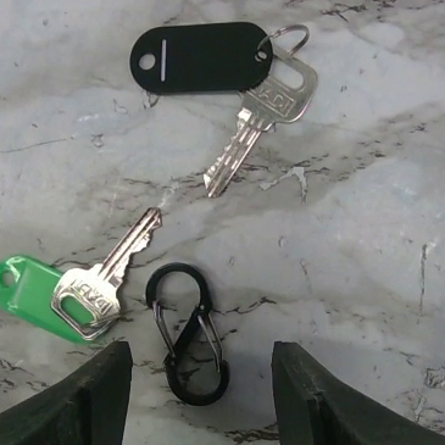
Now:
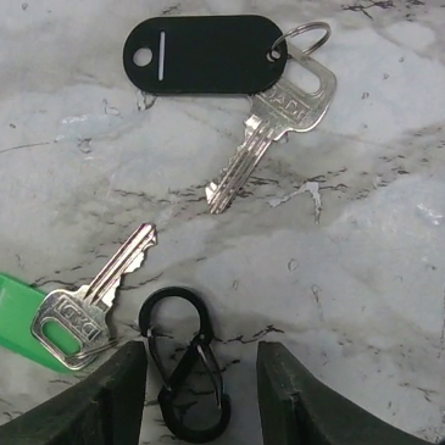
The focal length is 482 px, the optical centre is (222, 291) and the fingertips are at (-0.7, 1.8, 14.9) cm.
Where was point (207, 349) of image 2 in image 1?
[207, 320]
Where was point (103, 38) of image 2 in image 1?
[112, 47]
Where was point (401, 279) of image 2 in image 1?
[381, 252]
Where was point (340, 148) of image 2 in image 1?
[322, 135]
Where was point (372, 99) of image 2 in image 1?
[350, 91]
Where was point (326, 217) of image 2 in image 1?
[311, 198]
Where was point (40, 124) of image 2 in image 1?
[59, 123]
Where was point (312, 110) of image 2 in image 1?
[296, 103]
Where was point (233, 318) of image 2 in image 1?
[230, 292]
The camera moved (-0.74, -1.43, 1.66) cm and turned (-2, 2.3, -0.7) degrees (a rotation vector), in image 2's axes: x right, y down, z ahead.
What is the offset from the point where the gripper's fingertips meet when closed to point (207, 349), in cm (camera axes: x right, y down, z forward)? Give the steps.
Match in image 1: (207, 320)
Lens distortion: small
With the camera's turn undone = (207, 320) rotated by (2, -2.3, 0.7) degrees = (187, 303)
Disparity in y = 303 − 349 = -46 px
Pixels from centre = 303 − 291 = 12 px
Depth = (focal length × move down − pixels from centre × move ahead) / disparity = (482 × (-1.43) − 12 × 1.66) / (-46) = (-689.26 − 19.92) / (-46) = -709.18 / (-46) = 15.4 cm
Right of the camera = (x − centre x) × depth / focal length = (207 − 222) × 15.4 / 482 = -0.5 cm
Down from the camera = (y − centre y) × depth / focal length = (349 − 291) × 15.4 / 482 = 1.9 cm
From the fingertips = (right, down, depth) − fingertips = (-0.5, 1.9, 15.4) − (-0.7, 1.8, 14.9) = (0.2, 0.1, 0.5) cm
Between the fingers? yes
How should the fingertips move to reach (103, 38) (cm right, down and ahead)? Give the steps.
Match in image 1: (112, 47)
Lens distortion: small
With the camera's turn undone = (112, 47) rotated by (2, -2.3, 0.7) degrees = (92, 21)
Disparity in y = 21 − 38 = -17 px
Pixels from centre = 21 − 291 = -270 px
Depth = (focal length × move down − pixels from centre × move ahead) / disparity = (482 × (-1.43) − (-270) × 1.66) / (-17) = (-689.26 − (-448.2)) / (-17) = -241.06 / (-17) = 14.2 cm
Right of the camera = (x − centre x) × depth / focal length = (103 − 222) × 14.2 / 482 = -3.5 cm
Down from the camera = (y − centre y) × depth / focal length = (38 − 291) × 14.2 / 482 = -7.5 cm
From the fingertips = (right, down, depth) − fingertips = (-3.5, -7.5, 14.2) − (-0.7, 1.8, 14.9) = (-2.8, -9.3, -0.7) cm
Between the fingers? no
